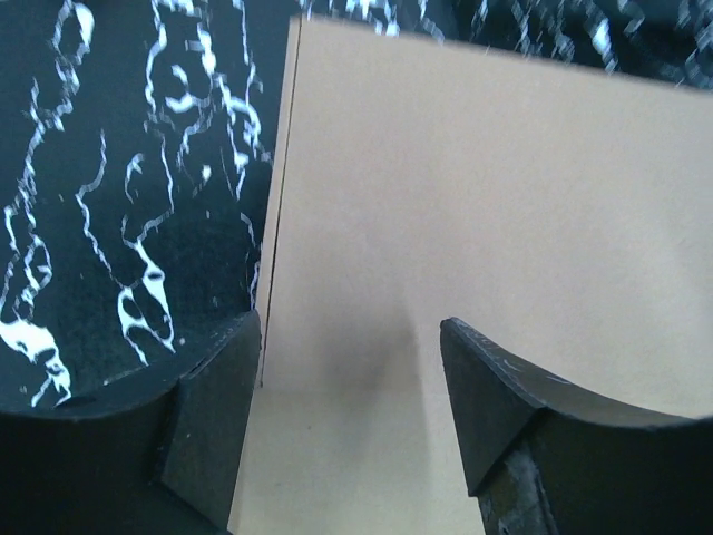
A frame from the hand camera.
**How far is the spot at pixel 640,261 from where the picture was taken? Round it. Use a full sentence.**
The estimated depth of the spot at pixel 640,261 from the camera is 20 cm.

**What's the distance to the spot at pixel 589,338 from the camera position? Round it. Use a full sentence.**
The depth of the spot at pixel 589,338 is 18 cm.

**How far does the camera sit from the spot at pixel 634,391? Round it. Use a full sentence.**
The camera's distance to the spot at pixel 634,391 comes out to 18 cm.

**What's the camera depth reading for the spot at pixel 275,197? Round it. Use a full sentence.**
The spot at pixel 275,197 sits 18 cm from the camera.

**What is the distance between the camera and the spot at pixel 452,328? Round it. Use a full sentence.**
The camera's distance to the spot at pixel 452,328 comes out to 13 cm.

**The spot at pixel 425,84 — depth? Round it. Use a full sentence.**
Seen from the camera, the spot at pixel 425,84 lies at a depth of 21 cm.

**Determine whether the spot at pixel 412,178 is located at a distance greater than 10 cm from the camera. Return a boolean.**
true

